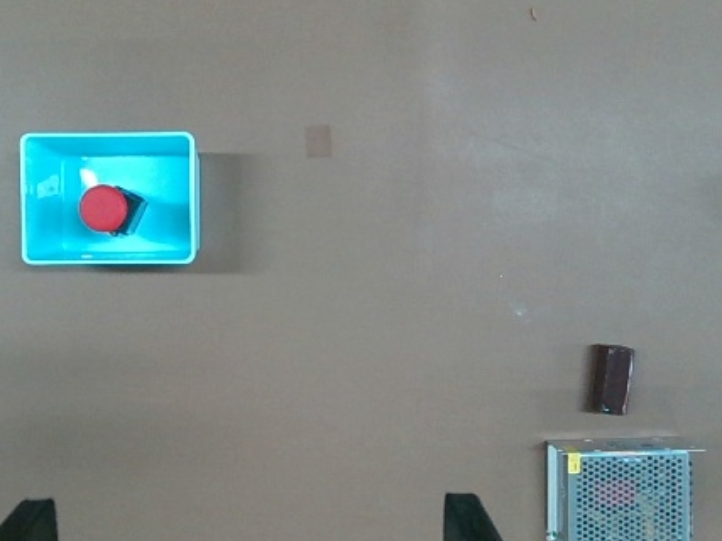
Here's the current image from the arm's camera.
Prompt: From this vantage point, how far off is the surface at 181,276?
Response: ~59.9 cm

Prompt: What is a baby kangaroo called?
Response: A joey

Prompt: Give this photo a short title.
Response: Bin and Parts on a Plain Surface

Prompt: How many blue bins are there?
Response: Just one

Prompt: Which has the larger distance to the camera, the button near 102,207 or the surface at 251,521?
Response: the surface at 251,521

Prompt: How far into the scene is the surface at 660,117, counting from the camera?
Response: ~63.3 cm

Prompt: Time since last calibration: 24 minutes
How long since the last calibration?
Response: It has been 24 minutes since the last calibration.

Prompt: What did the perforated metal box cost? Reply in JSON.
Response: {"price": null, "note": "can't tell from the photo"}

